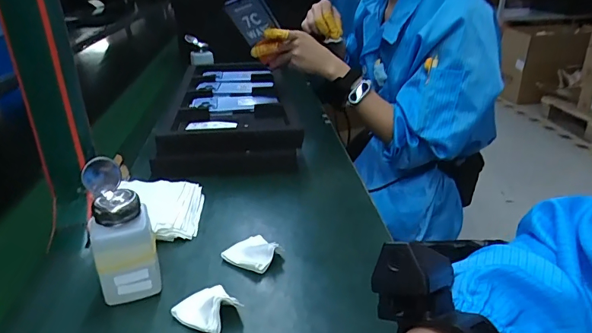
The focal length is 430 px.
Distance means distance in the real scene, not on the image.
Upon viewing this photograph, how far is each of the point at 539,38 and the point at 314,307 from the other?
2.377m

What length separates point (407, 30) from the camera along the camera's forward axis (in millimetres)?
723

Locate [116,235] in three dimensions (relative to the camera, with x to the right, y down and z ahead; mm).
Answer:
(-158, 60, 374)

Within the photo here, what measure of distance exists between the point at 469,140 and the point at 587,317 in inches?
20.73

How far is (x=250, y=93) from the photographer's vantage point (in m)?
0.830

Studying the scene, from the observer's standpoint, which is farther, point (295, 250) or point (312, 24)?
point (312, 24)

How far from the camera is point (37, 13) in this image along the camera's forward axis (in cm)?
40.1

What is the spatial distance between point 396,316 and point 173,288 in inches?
9.65

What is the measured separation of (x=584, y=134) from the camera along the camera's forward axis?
2.077 metres

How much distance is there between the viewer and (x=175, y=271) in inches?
17.44

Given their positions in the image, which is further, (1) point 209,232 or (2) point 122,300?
(1) point 209,232

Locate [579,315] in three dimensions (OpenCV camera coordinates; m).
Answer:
(0.176, 0.093, 0.266)

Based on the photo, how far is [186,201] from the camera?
532mm

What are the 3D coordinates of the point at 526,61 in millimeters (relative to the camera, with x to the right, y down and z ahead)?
(1236, -564, 2286)

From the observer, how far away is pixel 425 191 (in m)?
0.847

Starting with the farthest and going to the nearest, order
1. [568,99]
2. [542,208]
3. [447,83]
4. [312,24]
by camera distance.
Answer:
[568,99], [312,24], [447,83], [542,208]

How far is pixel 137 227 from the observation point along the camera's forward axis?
1.247ft

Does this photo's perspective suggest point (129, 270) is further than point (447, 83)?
No

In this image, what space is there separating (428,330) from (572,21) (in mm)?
2682

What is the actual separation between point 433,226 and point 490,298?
62.3 centimetres

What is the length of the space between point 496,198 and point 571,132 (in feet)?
2.286

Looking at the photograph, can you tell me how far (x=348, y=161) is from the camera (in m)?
0.681

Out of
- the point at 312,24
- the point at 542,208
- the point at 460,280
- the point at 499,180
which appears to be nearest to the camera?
the point at 460,280
